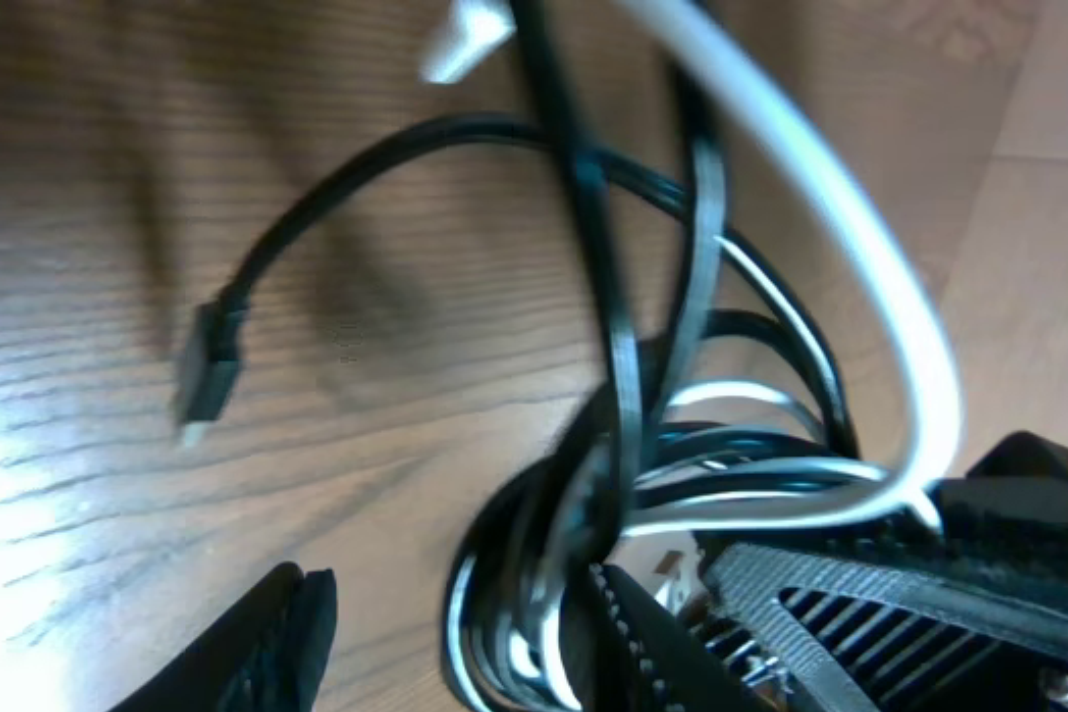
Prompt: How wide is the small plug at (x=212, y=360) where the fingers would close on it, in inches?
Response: 0.5 in

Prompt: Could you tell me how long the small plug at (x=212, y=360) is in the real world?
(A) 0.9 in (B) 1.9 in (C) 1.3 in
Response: (C) 1.3 in

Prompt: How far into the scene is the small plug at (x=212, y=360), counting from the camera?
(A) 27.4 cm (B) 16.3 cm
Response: (B) 16.3 cm

